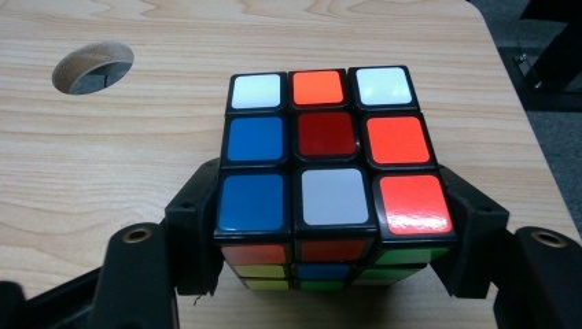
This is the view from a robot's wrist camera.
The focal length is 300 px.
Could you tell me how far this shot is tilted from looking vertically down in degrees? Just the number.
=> 32
